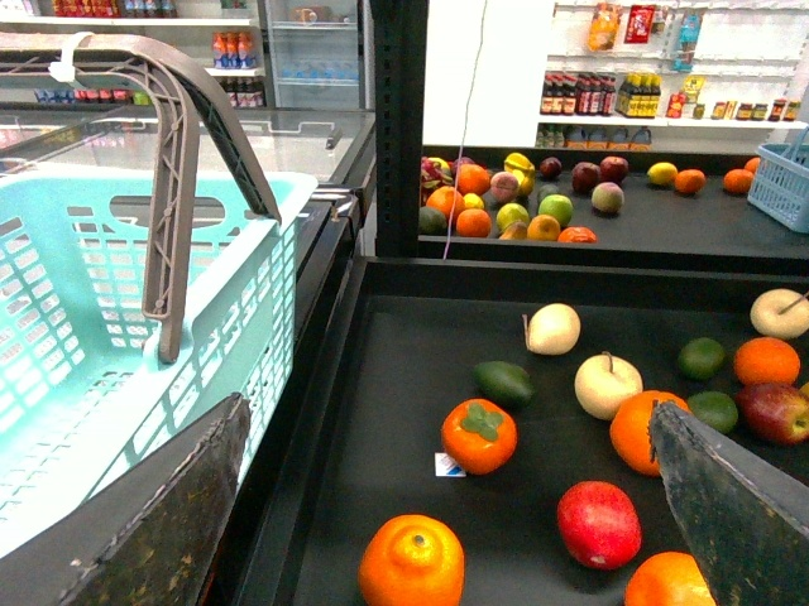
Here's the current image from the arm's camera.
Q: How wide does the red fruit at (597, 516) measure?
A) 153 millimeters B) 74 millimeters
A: B
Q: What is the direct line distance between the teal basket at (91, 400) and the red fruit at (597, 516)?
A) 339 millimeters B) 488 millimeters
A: B
